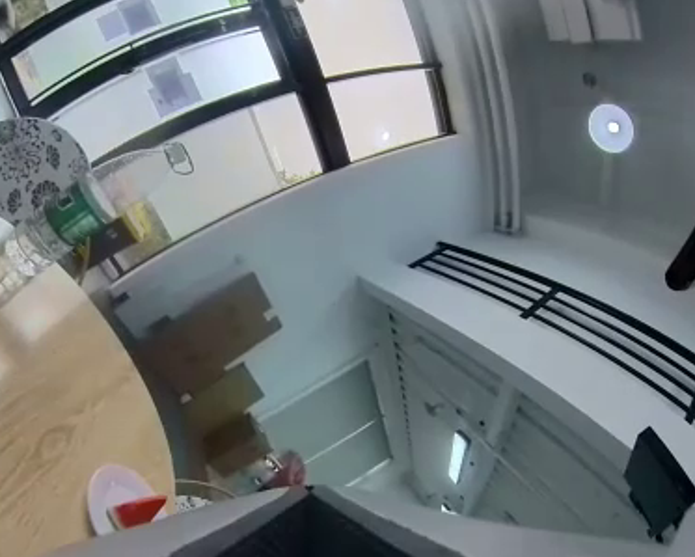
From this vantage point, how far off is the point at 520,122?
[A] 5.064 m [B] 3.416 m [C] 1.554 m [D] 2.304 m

[B] 3.416 m

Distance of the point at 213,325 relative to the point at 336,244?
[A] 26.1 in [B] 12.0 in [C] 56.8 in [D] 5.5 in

[C] 56.8 in

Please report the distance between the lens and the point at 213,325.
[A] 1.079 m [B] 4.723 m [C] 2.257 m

[C] 2.257 m

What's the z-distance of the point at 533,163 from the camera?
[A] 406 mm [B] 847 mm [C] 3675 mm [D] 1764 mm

[C] 3675 mm

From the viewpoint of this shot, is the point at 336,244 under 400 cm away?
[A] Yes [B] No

[A] Yes

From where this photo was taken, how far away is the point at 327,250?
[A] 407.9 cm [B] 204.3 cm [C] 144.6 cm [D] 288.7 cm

[D] 288.7 cm

